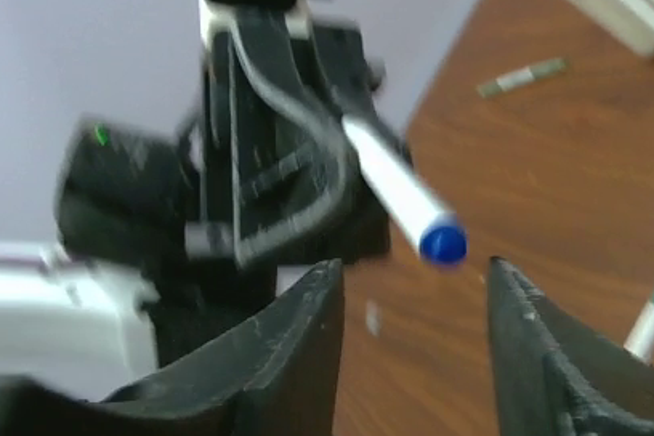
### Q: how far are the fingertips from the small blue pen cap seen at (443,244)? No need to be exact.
3 cm

